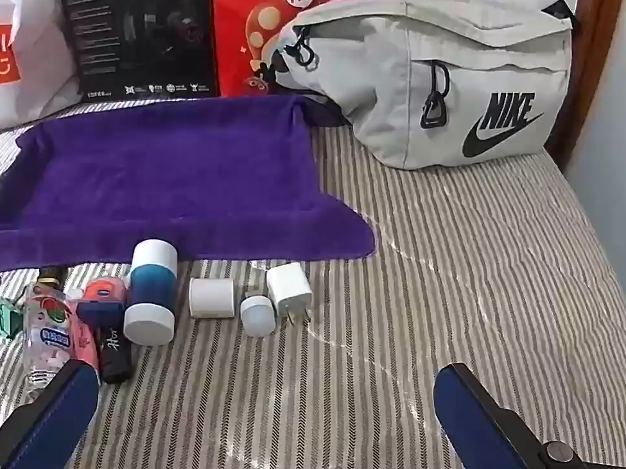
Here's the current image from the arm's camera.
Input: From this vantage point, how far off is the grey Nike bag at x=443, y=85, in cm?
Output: roughly 32.7 cm
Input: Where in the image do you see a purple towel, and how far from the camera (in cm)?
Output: x=163, y=186, 38.6 cm
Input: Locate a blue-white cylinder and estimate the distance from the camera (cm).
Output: x=148, y=293, 26.6 cm
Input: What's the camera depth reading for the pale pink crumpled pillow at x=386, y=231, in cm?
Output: I'd need a view that shows the pale pink crumpled pillow, and this one doesn't.
